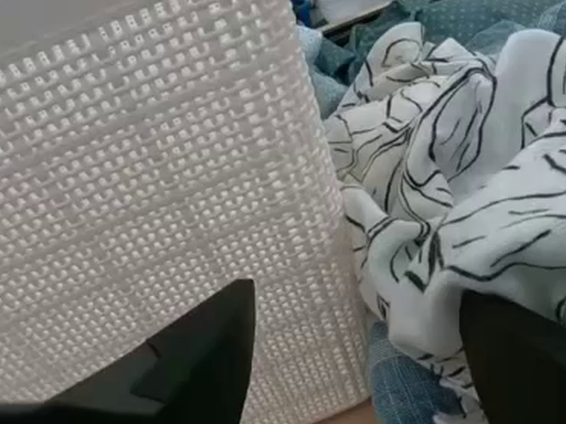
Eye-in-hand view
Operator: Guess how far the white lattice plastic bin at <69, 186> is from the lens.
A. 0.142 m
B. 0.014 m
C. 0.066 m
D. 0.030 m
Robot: A
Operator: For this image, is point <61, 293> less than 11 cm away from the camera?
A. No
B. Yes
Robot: A
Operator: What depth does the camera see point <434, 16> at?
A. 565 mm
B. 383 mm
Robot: B
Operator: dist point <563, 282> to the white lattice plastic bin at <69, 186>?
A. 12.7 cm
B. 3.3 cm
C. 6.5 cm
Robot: A
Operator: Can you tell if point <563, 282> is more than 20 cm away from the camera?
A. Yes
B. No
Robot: B
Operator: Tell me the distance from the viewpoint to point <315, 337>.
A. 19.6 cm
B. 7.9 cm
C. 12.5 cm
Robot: A
